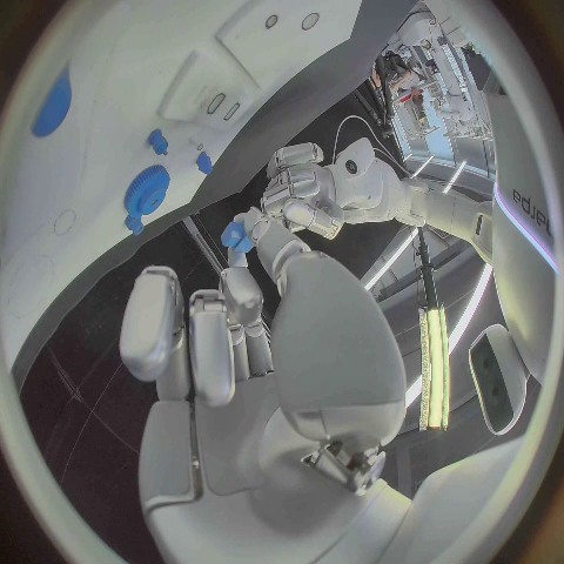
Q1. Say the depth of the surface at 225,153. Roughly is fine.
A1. around 25 cm

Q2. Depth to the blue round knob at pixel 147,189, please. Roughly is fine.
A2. around 13 cm

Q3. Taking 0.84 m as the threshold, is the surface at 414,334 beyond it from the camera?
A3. yes

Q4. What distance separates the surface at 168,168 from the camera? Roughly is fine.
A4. around 15 cm

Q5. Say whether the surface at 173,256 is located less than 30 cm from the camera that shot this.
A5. no

